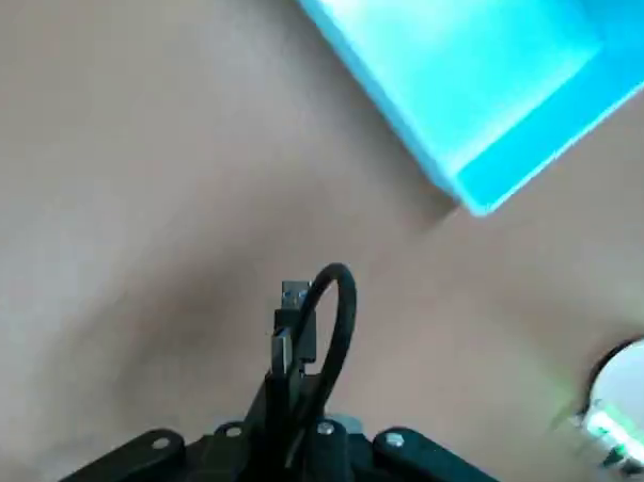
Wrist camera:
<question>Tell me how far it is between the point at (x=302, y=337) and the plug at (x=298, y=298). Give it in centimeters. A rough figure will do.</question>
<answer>2</answer>
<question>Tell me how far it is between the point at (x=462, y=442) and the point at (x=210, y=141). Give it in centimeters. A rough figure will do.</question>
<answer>50</answer>
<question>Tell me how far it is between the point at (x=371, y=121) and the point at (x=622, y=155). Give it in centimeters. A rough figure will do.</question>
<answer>31</answer>
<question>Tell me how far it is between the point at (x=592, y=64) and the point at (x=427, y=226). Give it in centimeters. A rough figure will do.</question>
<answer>25</answer>
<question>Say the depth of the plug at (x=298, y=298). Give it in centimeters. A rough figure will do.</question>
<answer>16</answer>
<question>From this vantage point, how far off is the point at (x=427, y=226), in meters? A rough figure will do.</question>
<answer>0.48</answer>
